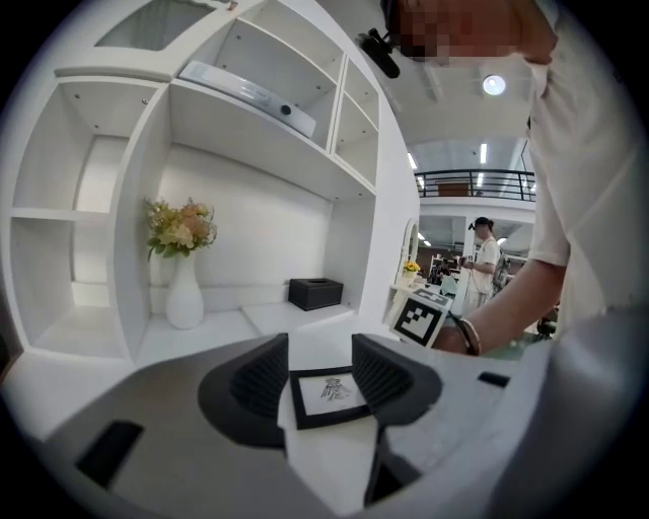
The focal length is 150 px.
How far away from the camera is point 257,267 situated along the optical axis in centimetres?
52.6

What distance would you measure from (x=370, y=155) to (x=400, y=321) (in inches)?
26.60

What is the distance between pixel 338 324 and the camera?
19.44 inches

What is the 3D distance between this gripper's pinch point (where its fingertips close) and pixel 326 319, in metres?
0.418

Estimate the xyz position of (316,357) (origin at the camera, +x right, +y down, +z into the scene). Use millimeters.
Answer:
(-17, 229, 316)

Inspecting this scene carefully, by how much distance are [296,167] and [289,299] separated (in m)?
0.497

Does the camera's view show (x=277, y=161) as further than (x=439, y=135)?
No

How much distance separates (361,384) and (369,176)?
2.235ft

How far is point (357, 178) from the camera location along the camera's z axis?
1.586 ft

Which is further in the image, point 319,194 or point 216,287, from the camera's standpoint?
point 319,194

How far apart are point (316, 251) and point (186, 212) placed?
0.533 metres

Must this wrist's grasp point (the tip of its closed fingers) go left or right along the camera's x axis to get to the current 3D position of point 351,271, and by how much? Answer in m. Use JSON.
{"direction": "right", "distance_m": 0.109}

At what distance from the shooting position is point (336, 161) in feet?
1.314

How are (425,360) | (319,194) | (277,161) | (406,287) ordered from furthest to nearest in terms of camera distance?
(406,287), (319,194), (277,161), (425,360)

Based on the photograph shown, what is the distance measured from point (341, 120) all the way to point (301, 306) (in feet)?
2.598

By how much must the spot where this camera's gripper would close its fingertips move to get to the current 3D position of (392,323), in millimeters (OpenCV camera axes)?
(92, 42, 91)

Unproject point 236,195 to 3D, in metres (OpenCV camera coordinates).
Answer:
(-0.288, -0.209, 0.444)

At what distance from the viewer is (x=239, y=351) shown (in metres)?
0.074

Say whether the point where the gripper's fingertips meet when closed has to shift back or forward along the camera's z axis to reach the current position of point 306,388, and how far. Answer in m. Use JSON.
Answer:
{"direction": "forward", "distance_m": 0.113}

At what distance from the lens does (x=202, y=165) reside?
0.350 meters

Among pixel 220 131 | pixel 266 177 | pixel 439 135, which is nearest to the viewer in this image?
pixel 220 131

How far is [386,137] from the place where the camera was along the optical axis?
1098 mm

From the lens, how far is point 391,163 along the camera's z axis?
120.0 cm

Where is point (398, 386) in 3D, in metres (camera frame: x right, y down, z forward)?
(0.038, 0.066, 0.060)

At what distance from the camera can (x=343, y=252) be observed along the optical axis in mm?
684

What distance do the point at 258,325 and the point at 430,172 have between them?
205.16 inches

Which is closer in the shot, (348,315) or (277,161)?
(277,161)
